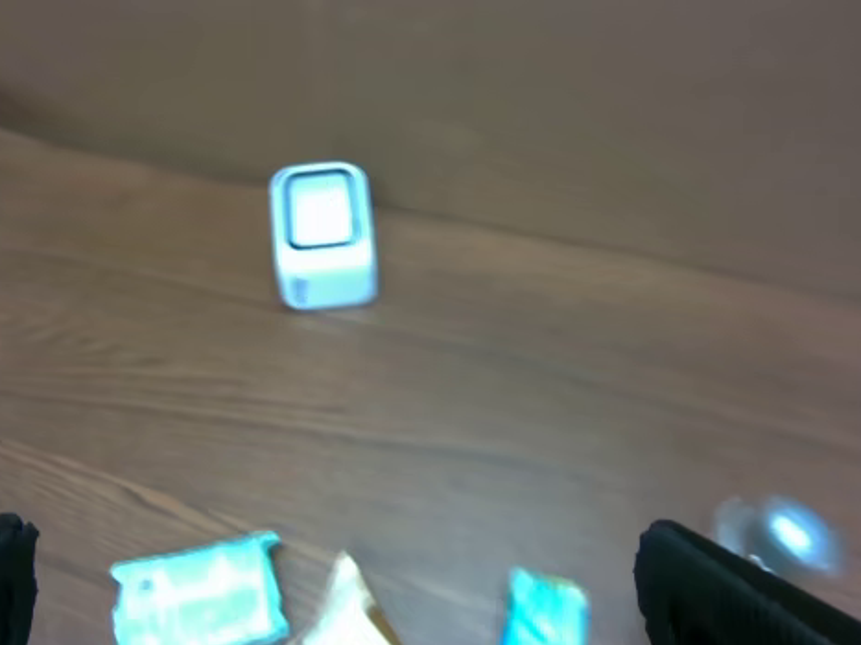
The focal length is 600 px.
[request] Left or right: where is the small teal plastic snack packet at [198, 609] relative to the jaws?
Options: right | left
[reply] left
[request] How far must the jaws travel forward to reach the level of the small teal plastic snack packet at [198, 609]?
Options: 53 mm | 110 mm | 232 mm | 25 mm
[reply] 232 mm
